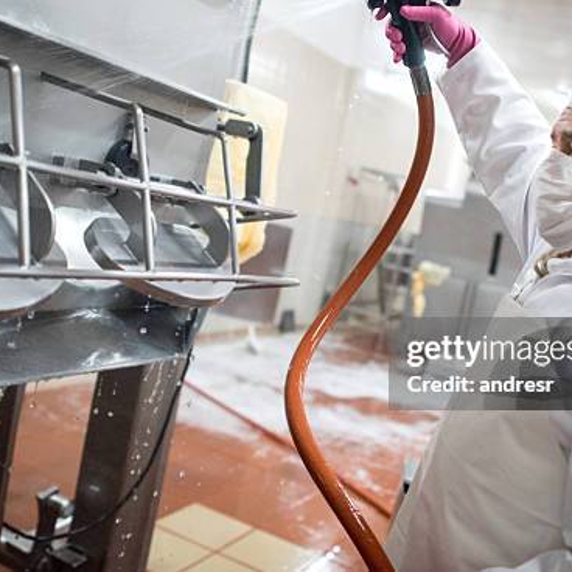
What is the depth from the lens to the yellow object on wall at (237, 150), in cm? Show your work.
Edges: (273, 94), (240, 263)
Actual size across the view ≈ 31.3 cm
Size in pixels = √((273 − 240)² + (263 − 94)²) = 172 px
Focal length ≈ 680 px
Distance = focal length × actual size ÷ size in pixels = 680 × 31.3 ÷ 172 = 123.7 cm
